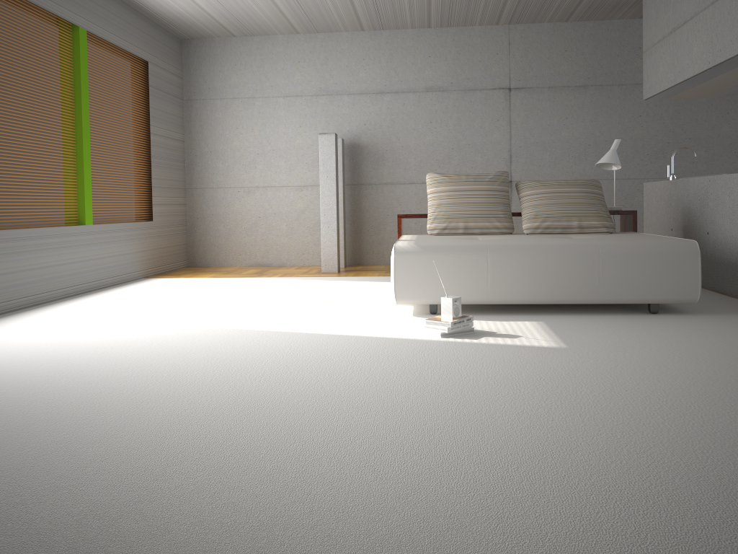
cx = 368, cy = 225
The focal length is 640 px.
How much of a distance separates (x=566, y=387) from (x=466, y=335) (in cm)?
118

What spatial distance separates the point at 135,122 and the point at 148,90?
433mm

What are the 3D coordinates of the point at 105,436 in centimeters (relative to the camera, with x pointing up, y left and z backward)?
(-75, 94, -227)

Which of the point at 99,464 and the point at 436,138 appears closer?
the point at 99,464

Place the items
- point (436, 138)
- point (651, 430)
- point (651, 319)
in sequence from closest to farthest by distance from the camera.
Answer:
point (651, 430) < point (651, 319) < point (436, 138)

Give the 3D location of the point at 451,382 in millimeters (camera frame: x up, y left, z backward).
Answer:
(-706, -372, -2875)

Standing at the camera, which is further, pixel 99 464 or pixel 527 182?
pixel 527 182

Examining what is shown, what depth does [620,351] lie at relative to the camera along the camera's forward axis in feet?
11.2

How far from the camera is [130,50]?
7251 mm

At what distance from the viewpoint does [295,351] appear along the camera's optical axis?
3.55 metres

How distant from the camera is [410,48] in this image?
27.9ft

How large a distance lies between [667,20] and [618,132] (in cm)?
190

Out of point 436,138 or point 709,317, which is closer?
point 709,317

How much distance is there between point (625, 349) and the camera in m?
3.46

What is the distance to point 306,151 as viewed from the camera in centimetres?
867

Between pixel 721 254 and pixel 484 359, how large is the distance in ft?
10.7

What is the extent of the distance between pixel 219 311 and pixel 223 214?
3987 millimetres

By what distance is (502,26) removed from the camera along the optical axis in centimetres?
836

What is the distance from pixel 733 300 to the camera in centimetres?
506

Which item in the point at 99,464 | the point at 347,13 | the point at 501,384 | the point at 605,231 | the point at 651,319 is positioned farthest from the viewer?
the point at 347,13

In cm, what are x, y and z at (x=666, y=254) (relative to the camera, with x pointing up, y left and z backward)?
(-20, -206, -441)

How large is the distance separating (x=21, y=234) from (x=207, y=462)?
409cm

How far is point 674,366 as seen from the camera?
10.1 feet
